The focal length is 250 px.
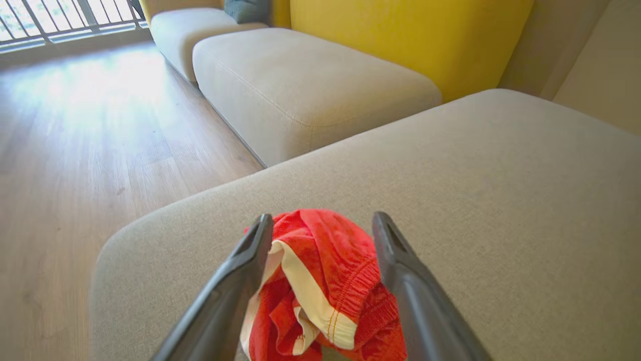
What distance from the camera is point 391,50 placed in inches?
33.42

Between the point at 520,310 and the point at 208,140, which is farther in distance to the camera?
the point at 208,140

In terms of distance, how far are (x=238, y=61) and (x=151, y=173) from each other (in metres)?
0.55

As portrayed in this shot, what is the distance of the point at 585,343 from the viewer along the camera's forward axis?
0.22 m

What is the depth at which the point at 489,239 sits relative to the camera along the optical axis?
312 millimetres

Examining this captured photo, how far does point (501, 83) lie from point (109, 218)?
1.38m

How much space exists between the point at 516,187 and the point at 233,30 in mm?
1448

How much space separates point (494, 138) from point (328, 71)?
515 millimetres

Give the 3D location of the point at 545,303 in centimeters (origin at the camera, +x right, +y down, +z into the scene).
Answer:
(23.8, 13.0, 25.2)

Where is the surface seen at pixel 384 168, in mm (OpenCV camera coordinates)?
(109, -19, 420)

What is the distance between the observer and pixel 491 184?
389mm

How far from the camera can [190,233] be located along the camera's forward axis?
0.33 metres

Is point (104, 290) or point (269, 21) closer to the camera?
point (104, 290)

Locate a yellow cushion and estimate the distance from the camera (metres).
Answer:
[401, 34], 0.795 metres

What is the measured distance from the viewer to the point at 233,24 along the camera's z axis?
4.431ft

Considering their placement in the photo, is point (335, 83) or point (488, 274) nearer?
point (488, 274)

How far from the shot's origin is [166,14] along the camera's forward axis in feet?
5.66

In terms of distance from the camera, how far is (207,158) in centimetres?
104.3
